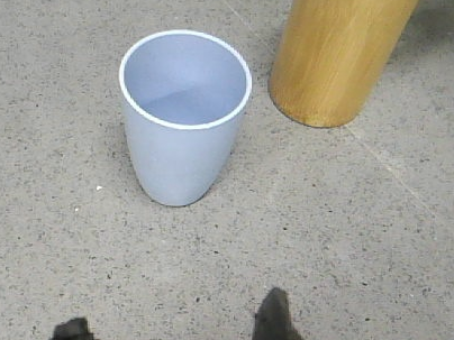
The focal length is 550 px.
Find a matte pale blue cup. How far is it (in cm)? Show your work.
Position in the image: (187, 84)
Edge pixels: (179, 30), (199, 198)
Size in pixels = sqrt((199 - 179)**2 + (198 - 30)**2) = 169 px
Physical size ~ 11.2 cm
Depth = focal length * physical size / size in pixels = 550 * 11.2 / 169 = 36.4 cm
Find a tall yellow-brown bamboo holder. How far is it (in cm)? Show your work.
Position in the image: (341, 34)
Edge pixels: (288, 19), (382, 67)
Size in pixels = sqrt((382 - 288)**2 + (67 - 19)**2) = 106 px
Physical size ~ 7.8 cm
Depth = focal length * physical size / size in pixels = 550 * 7.8 / 106 = 40.5 cm
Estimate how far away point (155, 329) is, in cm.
35.9
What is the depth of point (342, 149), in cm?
44.6
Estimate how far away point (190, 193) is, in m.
0.385
